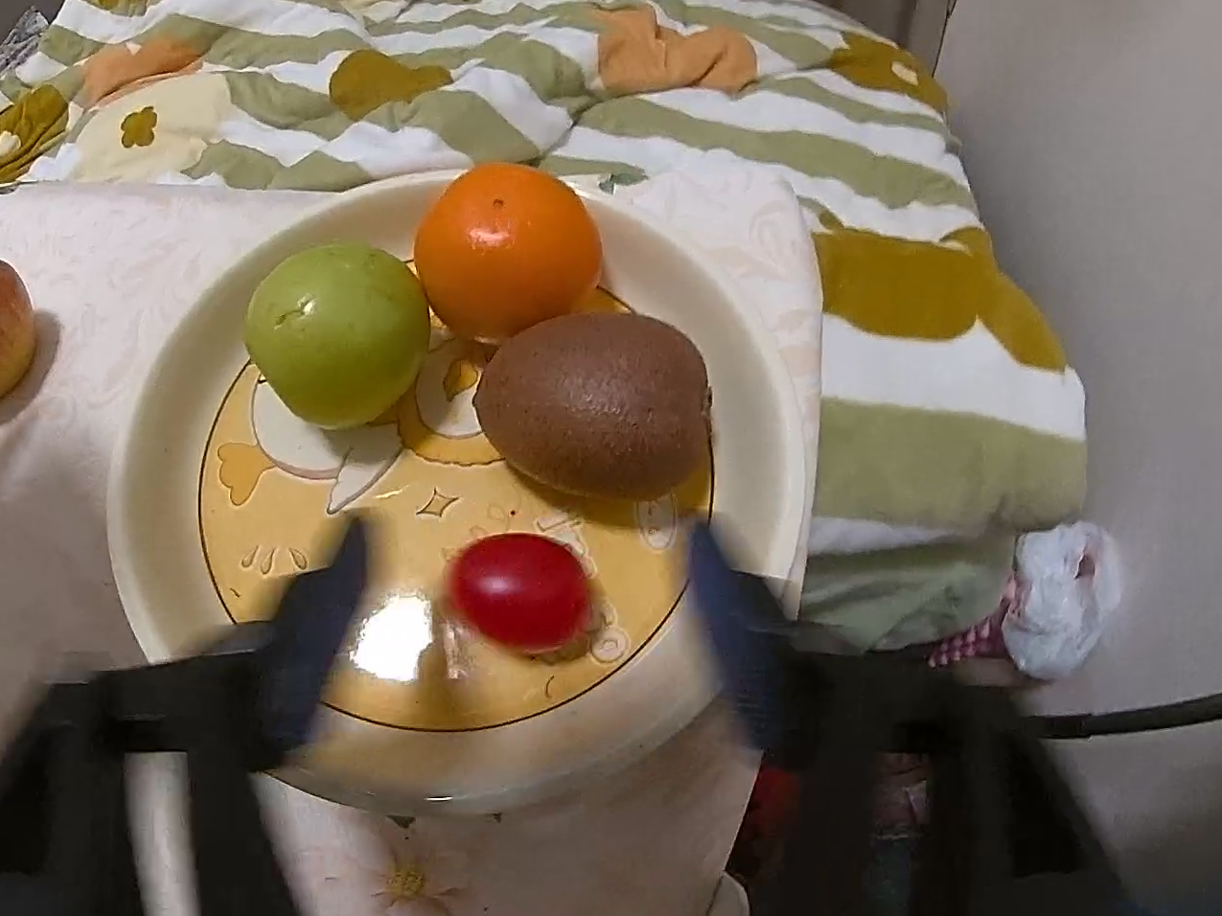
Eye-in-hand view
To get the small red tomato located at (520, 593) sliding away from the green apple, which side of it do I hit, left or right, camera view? Left.
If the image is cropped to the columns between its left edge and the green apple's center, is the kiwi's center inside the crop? No.
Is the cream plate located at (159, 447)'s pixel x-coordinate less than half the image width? Yes.
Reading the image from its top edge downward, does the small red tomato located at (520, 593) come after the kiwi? Yes.
